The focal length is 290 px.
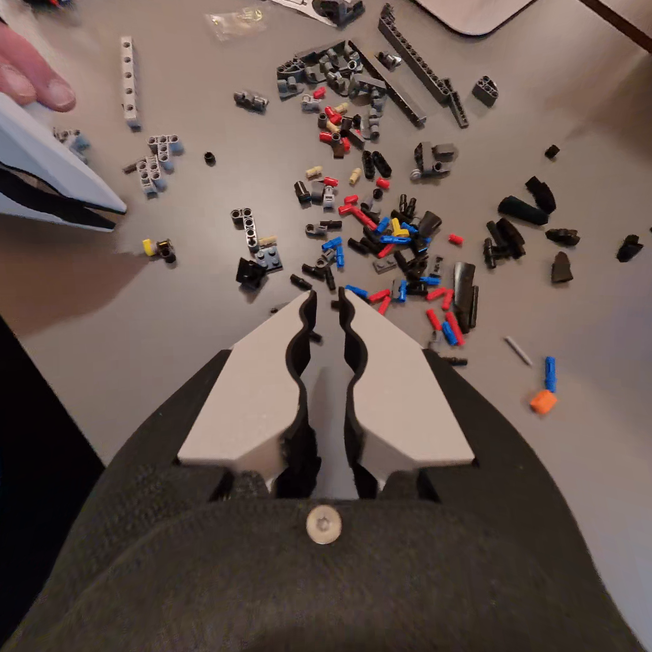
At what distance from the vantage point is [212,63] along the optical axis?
0.808ft

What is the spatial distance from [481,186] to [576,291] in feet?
0.352

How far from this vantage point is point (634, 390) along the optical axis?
203mm

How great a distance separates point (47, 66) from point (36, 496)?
294mm

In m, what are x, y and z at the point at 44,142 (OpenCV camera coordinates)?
(-0.136, -0.089, 0.142)

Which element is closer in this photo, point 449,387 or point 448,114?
point 449,387

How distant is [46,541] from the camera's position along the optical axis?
238 millimetres

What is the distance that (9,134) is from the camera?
0.433ft

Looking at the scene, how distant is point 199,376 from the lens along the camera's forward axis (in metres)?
0.084

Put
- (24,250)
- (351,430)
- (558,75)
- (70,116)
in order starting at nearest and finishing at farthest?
(351,430) → (24,250) → (70,116) → (558,75)

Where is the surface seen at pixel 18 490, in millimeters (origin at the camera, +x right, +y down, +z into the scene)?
(-236, 127, 231)

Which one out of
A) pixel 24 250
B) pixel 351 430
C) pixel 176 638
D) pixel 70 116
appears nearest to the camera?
pixel 176 638

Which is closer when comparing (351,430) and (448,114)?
(351,430)

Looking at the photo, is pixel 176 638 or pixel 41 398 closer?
pixel 176 638

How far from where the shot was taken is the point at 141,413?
0.588 ft

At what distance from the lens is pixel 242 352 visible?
9.3cm

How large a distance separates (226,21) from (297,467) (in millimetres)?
360

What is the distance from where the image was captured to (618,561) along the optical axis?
0.177 meters

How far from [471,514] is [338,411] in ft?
0.444

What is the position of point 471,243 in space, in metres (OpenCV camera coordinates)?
(0.111, -0.062, 0.222)

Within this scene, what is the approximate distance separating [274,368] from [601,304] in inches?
10.10

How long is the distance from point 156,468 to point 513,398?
0.691 ft

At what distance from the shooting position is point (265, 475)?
0.070m
